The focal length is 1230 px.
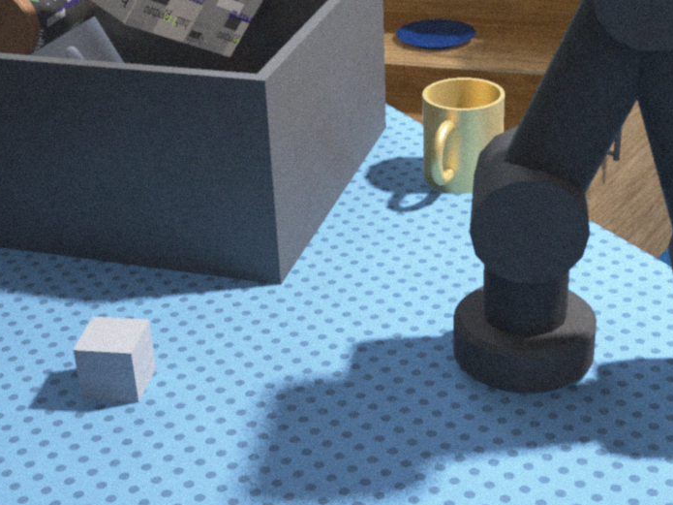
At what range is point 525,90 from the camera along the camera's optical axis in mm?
2818

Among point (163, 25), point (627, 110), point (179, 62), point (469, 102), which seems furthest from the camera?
point (179, 62)

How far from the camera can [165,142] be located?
92.6cm

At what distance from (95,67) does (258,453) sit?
0.321m

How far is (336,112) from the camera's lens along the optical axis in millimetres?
1043

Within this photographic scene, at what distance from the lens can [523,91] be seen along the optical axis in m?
2.820

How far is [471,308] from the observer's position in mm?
853

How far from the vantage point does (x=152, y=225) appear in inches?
38.13

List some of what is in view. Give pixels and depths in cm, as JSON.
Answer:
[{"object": "block", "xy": [114, 359], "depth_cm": 81.9}, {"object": "mug", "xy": [458, 130], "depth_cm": 104.7}, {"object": "jar", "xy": [21, 11], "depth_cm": 105.6}]

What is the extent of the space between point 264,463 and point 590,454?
0.204 meters

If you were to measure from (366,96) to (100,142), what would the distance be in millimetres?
281

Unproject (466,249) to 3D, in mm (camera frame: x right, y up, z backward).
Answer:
(105, 2, -993)

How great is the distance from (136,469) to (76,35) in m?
0.449

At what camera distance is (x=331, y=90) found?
1.023 m

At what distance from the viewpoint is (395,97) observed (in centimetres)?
284.5

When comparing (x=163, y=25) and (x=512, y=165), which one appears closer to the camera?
(x=512, y=165)

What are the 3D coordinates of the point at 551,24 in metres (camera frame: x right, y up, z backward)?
(0.472, 0.499, -2.704)

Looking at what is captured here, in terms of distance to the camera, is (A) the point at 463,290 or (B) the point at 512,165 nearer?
(B) the point at 512,165
